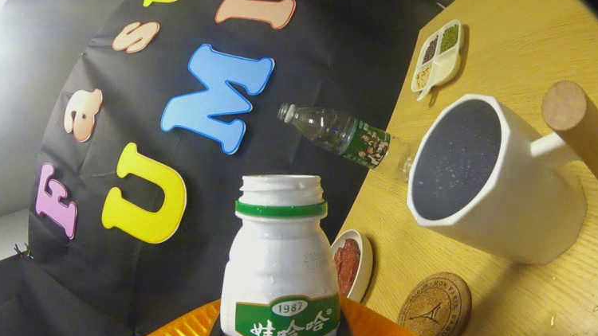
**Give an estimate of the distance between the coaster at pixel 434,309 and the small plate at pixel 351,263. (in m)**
Roughly 0.158 meters.

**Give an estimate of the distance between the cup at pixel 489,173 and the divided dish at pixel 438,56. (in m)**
Roughly 0.419 meters.

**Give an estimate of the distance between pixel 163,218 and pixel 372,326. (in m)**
Roughly 0.797 meters.

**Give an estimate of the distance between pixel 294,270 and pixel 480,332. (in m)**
Roughly 0.125 meters.

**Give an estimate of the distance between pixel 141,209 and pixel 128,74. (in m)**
Roughly 0.595 meters.

